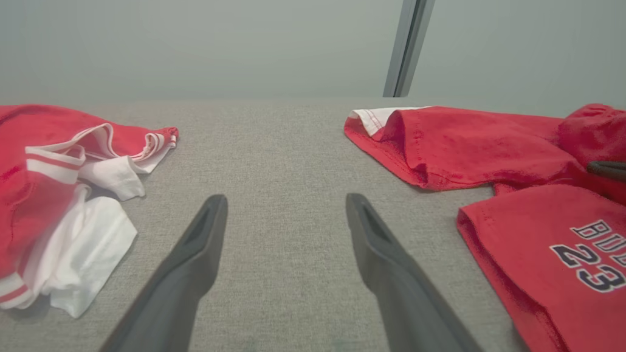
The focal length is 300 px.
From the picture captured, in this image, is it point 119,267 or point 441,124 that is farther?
point 441,124

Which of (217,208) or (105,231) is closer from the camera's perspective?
(217,208)

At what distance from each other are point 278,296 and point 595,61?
101.3 cm

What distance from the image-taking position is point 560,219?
0.219m

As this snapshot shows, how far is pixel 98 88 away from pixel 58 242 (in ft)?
1.950

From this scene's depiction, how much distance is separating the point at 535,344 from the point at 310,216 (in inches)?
5.72

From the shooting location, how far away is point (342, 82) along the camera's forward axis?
70.7 centimetres

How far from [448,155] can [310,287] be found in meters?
0.177

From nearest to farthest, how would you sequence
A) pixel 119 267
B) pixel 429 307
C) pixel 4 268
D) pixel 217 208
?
pixel 429 307 → pixel 217 208 → pixel 4 268 → pixel 119 267

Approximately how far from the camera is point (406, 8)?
631 millimetres

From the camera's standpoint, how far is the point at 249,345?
0.162 meters

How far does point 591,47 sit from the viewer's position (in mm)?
743

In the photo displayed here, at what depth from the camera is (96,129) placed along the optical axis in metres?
0.226

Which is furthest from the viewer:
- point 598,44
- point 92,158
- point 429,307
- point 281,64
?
point 598,44

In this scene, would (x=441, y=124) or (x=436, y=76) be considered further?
(x=436, y=76)

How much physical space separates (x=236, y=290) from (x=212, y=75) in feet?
1.875

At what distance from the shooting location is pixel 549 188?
0.762ft

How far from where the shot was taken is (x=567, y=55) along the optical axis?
2.466 feet

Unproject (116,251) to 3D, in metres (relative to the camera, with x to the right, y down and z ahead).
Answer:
(-0.126, 0.049, 0.187)

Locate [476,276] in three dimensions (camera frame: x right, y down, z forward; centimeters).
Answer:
(10.3, 6.4, 20.1)

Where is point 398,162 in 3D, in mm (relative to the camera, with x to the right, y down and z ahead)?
(78, -13, 282)

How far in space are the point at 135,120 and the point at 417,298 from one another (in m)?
0.372

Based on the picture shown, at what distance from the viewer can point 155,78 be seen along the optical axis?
0.624 metres
